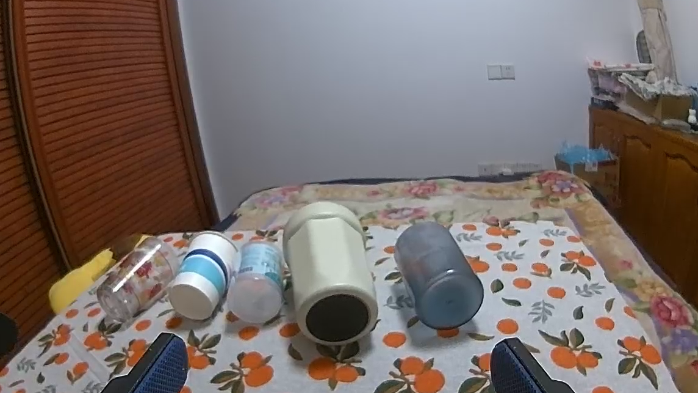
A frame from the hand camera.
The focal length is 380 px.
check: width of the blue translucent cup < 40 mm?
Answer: no
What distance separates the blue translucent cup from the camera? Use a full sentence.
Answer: The camera sees the blue translucent cup at a depth of 308 mm.
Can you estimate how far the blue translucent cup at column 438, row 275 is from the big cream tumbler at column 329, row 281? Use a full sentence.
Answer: The blue translucent cup lies at a distance from the big cream tumbler of about 91 mm.
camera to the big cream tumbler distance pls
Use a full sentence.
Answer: Relative to the camera, the big cream tumbler sits at a depth of 300 mm.
